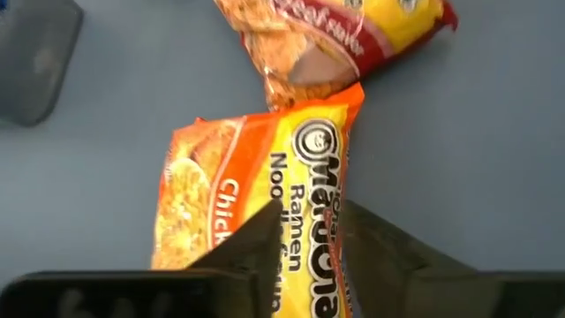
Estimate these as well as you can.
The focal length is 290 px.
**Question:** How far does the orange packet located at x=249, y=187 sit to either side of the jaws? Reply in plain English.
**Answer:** Roughly 0.027 m to the left.

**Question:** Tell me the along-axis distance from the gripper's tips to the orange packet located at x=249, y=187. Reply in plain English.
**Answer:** Roughly 0.024 m ahead of the tips.

